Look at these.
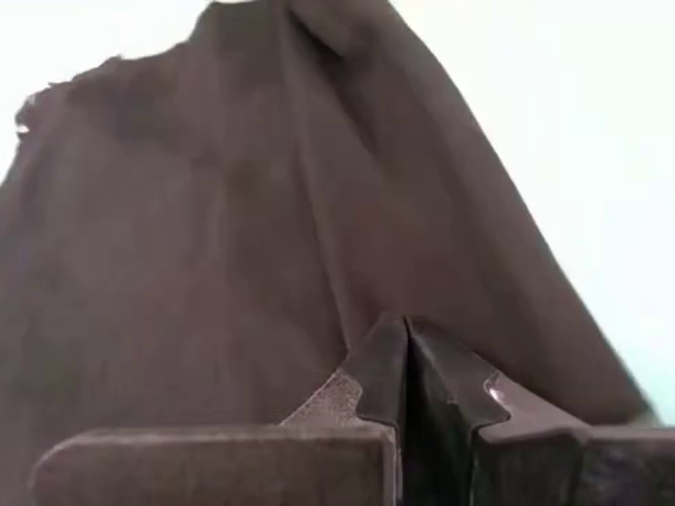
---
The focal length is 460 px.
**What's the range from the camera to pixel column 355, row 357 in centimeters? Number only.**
8.1

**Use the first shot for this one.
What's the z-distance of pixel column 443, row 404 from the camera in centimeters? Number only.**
7.1

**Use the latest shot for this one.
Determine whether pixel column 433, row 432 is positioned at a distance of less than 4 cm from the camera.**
no

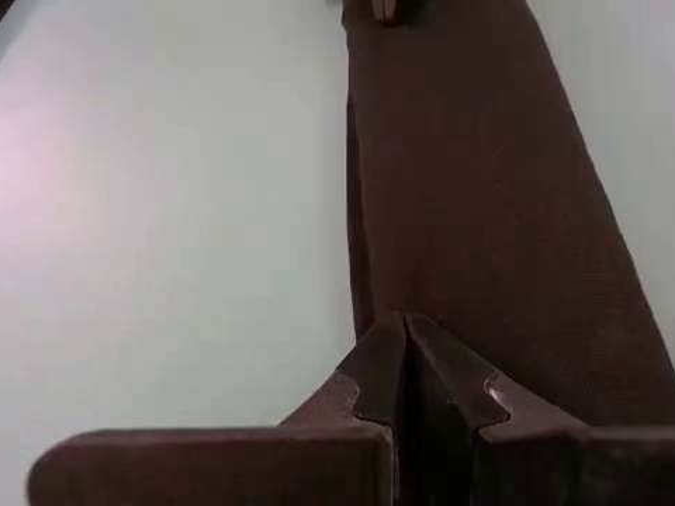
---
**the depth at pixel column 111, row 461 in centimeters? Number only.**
3.6

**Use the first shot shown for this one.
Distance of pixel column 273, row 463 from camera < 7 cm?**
yes

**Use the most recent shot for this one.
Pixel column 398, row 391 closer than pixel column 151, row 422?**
yes

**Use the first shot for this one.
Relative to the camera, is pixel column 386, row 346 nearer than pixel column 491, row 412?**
no

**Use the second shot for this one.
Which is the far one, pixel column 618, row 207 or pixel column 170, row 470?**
pixel column 618, row 207

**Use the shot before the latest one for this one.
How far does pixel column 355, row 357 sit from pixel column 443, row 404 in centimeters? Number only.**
1.8

